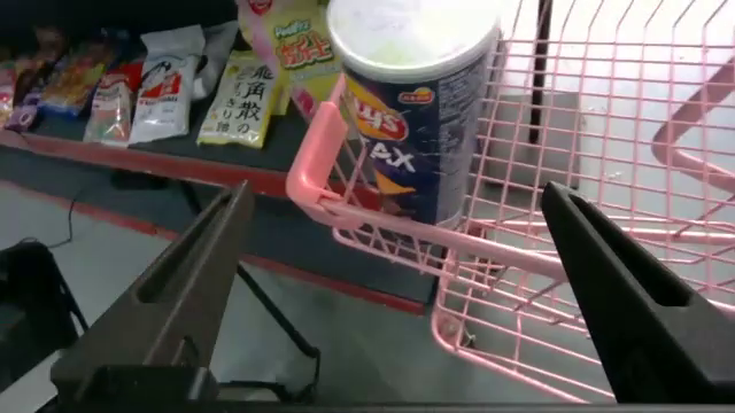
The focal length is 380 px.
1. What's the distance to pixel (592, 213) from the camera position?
0.104 m or so.
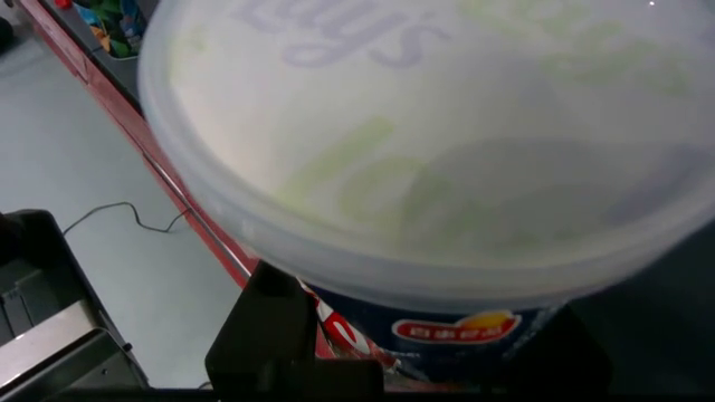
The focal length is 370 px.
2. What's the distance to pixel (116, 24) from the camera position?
0.456 m or so.
